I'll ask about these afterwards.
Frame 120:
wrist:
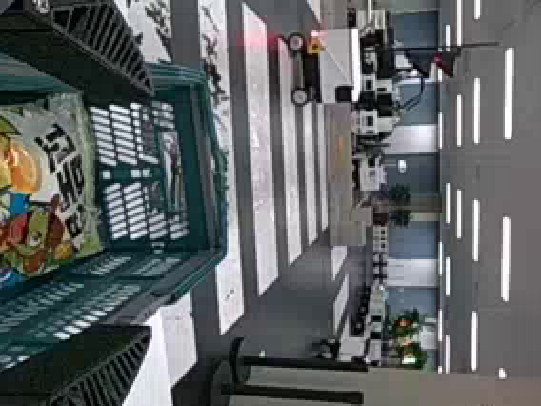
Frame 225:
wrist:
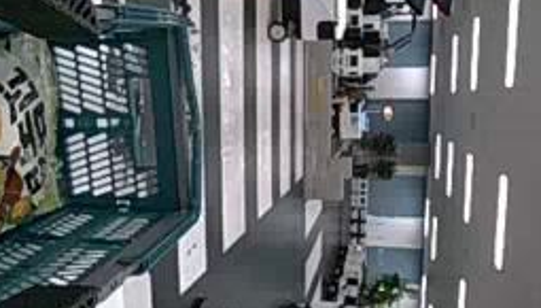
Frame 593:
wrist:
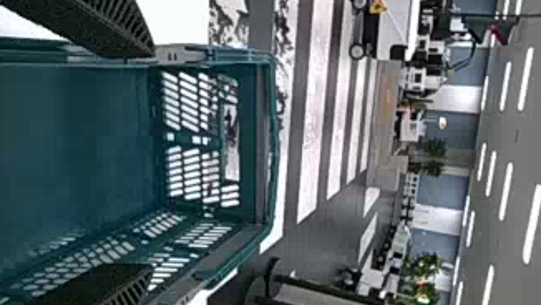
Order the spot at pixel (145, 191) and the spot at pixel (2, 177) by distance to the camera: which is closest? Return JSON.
{"value": "spot at pixel (2, 177)"}
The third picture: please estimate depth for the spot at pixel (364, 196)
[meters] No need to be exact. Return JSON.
{"value_m": 6.5}
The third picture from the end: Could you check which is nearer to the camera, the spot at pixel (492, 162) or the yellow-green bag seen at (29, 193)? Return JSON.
{"value": "yellow-green bag seen at (29, 193)"}
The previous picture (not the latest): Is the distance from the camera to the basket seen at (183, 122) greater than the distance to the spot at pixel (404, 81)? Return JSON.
{"value": false}
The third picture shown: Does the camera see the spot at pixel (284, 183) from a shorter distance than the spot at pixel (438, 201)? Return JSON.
{"value": true}
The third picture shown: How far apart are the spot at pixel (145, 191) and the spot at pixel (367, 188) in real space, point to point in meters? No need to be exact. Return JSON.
{"value_m": 6.6}
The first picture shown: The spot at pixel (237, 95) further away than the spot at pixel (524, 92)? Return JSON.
{"value": false}
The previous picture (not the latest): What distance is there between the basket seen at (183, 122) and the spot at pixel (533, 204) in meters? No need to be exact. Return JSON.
{"value_m": 5.3}
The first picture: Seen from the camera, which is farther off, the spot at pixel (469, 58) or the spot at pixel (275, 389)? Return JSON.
{"value": "spot at pixel (469, 58)"}
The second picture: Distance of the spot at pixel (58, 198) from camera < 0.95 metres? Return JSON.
{"value": true}
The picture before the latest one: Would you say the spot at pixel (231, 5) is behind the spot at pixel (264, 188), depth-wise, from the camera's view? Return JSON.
{"value": false}
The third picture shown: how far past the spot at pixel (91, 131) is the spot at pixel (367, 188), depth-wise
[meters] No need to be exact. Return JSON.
{"value_m": 6.3}
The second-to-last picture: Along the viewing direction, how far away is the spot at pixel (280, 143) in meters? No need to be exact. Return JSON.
{"value_m": 5.1}
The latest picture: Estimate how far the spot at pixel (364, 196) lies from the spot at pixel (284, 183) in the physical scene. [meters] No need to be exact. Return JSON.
{"value_m": 4.0}
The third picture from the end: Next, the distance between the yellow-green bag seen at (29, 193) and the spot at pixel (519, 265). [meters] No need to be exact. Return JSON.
{"value_m": 6.0}
